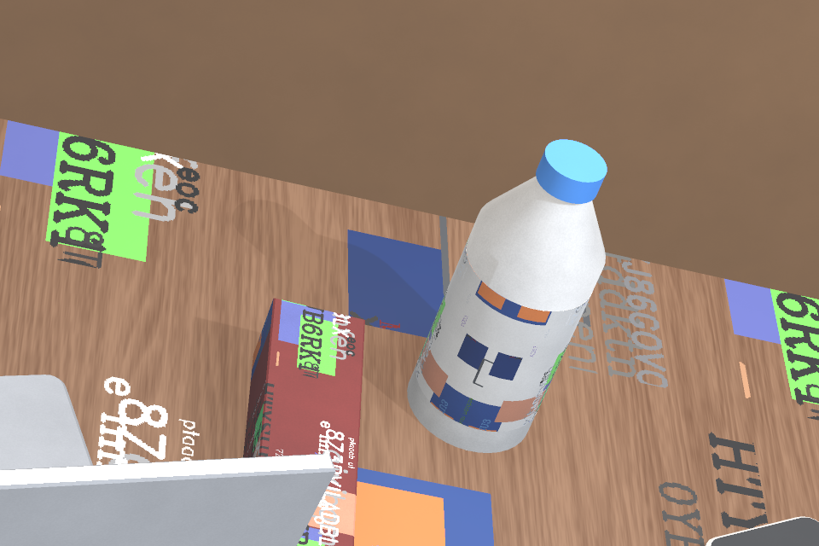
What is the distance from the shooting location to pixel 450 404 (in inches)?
48.76

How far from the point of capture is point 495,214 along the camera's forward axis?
3.920ft

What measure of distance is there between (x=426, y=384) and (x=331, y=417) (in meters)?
0.083

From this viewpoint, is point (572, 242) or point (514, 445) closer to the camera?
point (572, 242)

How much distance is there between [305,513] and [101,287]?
0.353m

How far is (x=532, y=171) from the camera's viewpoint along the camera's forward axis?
1.428 m

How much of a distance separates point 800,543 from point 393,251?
262mm

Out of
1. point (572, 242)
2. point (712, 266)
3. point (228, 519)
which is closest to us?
point (228, 519)

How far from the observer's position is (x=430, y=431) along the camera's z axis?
4.111 feet

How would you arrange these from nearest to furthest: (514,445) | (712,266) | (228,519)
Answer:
1. (228,519)
2. (514,445)
3. (712,266)

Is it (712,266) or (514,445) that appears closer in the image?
(514,445)

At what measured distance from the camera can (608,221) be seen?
4.767 ft

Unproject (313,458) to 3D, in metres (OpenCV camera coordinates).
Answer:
(-0.034, 0.066, 0.919)

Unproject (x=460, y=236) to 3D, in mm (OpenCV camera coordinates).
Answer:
(27, -19, 1376)

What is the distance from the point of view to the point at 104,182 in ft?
4.333

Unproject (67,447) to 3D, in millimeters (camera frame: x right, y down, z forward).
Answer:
(-153, 78, 1156)

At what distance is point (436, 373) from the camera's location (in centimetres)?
123.8

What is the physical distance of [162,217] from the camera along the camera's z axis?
4.312 feet

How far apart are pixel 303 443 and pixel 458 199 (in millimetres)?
314

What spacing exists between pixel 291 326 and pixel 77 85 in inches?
9.53

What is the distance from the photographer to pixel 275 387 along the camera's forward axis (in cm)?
118.1

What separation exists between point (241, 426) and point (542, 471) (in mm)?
151

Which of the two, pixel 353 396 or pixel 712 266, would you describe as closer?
pixel 353 396
